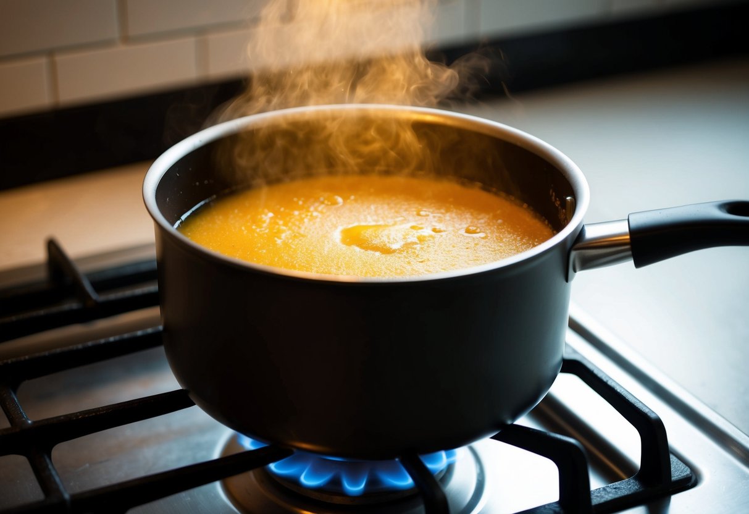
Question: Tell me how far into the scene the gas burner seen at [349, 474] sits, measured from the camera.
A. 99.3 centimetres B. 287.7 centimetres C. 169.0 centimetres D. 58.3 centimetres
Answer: D

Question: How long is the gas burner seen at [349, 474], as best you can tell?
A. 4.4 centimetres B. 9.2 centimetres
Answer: B

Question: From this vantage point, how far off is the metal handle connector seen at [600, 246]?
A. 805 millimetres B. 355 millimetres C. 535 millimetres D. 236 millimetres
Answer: C

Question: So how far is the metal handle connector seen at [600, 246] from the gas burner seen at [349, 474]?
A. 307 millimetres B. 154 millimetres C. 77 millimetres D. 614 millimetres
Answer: B

